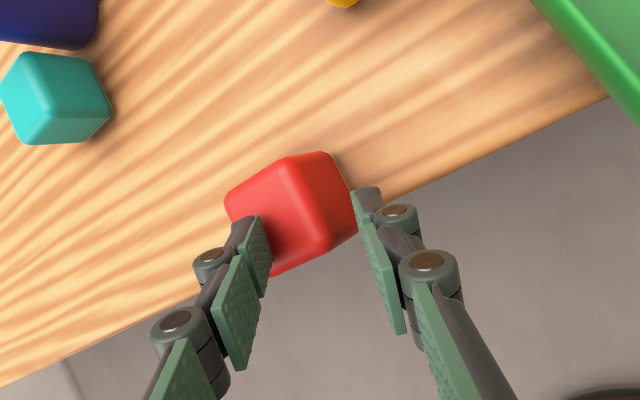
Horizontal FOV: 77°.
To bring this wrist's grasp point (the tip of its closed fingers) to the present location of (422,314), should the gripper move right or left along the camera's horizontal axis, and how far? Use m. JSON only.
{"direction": "right", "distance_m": 0.027}

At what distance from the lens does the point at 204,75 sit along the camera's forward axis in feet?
0.842

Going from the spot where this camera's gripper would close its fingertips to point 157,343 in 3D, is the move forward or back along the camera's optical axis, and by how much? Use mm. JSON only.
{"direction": "back", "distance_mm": 61}

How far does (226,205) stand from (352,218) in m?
0.064

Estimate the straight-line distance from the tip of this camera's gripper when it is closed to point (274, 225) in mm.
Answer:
28

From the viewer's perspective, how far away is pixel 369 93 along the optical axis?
20.9cm

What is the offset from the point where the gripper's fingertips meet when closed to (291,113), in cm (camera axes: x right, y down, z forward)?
(-1.2, -6.9, 6.3)

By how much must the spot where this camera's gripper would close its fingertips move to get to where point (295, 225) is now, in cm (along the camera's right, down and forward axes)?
(-0.7, -0.7, 1.5)

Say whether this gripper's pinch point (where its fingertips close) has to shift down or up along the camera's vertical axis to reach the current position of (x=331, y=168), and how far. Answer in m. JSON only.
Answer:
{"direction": "up", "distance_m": 0.035}

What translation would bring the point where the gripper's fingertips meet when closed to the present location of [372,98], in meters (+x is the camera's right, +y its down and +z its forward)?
(0.031, -0.071, 0.039)

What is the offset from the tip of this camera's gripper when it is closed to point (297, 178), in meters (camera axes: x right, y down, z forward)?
(-0.006, -0.029, 0.014)

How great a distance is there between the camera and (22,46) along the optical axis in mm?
341

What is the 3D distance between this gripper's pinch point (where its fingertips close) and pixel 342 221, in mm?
32

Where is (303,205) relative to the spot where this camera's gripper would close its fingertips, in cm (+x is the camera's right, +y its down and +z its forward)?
(-0.4, -1.7, 1.3)

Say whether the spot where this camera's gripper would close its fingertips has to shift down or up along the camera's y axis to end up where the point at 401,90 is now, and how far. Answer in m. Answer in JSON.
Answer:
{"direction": "up", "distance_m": 0.073}

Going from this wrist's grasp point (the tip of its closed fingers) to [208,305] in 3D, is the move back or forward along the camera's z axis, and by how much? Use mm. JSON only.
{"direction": "back", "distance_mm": 43}

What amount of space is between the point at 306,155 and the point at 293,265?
0.177 feet

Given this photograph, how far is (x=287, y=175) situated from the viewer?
0.600 ft

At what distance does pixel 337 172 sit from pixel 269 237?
0.051 metres

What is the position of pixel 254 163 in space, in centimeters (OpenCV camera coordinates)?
(-4.0, -2.3, 25.1)
